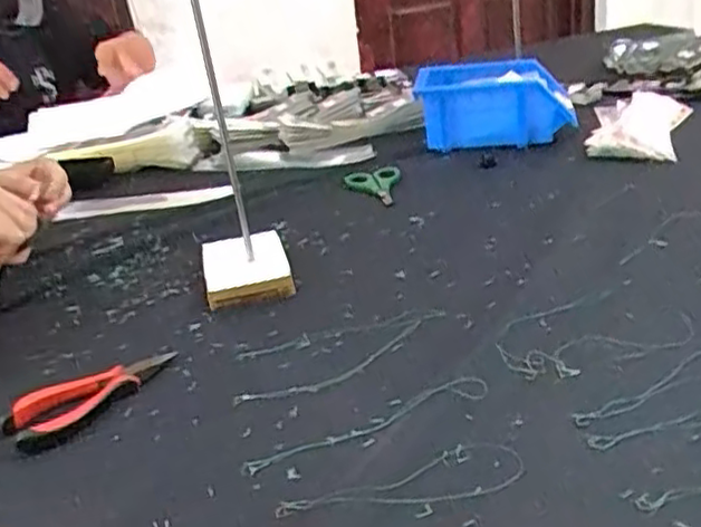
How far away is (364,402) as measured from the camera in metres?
0.470

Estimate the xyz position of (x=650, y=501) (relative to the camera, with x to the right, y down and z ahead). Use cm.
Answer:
(14.7, 11.7, 37.0)

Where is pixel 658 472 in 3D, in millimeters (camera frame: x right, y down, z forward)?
(158, 108, 387)

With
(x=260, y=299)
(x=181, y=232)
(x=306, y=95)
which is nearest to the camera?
(x=260, y=299)

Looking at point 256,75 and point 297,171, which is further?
point 256,75

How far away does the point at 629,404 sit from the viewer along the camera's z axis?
43.9 cm

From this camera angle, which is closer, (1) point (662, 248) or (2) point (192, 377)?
(2) point (192, 377)

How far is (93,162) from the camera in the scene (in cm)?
97.4

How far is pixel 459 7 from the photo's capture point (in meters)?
2.256

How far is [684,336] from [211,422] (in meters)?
0.312

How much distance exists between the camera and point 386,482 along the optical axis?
392mm

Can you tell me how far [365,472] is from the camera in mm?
406

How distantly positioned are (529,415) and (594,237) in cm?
24.3

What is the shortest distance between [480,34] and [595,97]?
142.7cm

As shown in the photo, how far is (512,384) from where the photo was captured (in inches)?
18.33

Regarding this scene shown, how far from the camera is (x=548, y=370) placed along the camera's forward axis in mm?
476

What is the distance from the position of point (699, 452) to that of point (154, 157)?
2.449ft

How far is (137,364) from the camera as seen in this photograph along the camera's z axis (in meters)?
0.527

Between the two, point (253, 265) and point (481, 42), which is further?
point (481, 42)

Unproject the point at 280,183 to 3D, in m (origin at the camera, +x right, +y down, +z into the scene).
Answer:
(-0.080, -0.091, 0.861)

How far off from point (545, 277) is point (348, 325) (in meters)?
0.155

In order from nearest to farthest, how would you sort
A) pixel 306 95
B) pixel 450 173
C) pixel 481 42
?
pixel 450 173
pixel 306 95
pixel 481 42

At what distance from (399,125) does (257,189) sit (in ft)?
0.718
